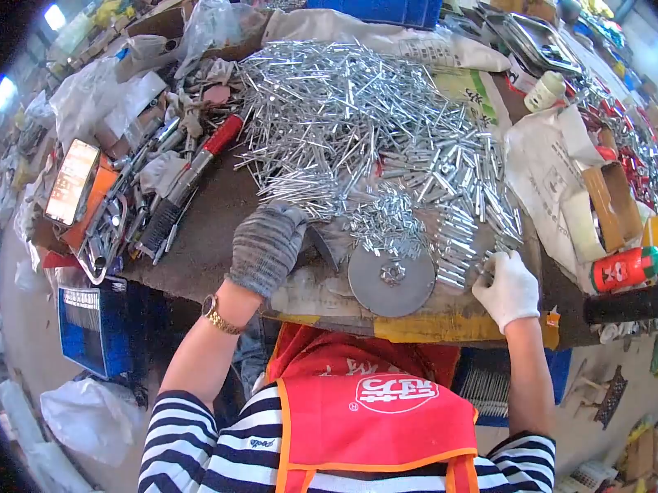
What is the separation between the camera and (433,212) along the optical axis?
1.272ft

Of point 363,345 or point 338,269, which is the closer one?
point 338,269

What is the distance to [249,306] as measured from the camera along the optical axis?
0.942 feet

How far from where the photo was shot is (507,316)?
10.38 inches

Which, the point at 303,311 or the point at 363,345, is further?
the point at 363,345

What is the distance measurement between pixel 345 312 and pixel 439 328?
0.477 ft

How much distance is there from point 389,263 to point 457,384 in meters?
0.419

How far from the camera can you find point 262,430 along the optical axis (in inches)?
7.57

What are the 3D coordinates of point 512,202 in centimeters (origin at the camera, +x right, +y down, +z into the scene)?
(35.2, -9.0, 39.1)

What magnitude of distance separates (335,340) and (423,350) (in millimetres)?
176

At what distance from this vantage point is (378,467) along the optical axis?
0.481 feet

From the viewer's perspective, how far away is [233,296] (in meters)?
0.278

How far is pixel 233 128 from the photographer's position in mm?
409

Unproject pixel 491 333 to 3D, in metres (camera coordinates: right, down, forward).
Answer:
(0.258, 0.138, 0.328)

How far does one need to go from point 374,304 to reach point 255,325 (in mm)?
250

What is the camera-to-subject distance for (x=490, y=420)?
0.478 meters

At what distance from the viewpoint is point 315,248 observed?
0.369 meters

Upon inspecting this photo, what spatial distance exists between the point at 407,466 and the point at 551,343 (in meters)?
0.387

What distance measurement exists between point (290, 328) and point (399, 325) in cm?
22.2

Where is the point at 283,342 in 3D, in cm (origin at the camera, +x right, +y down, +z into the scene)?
(-8.7, 17.8, 44.5)
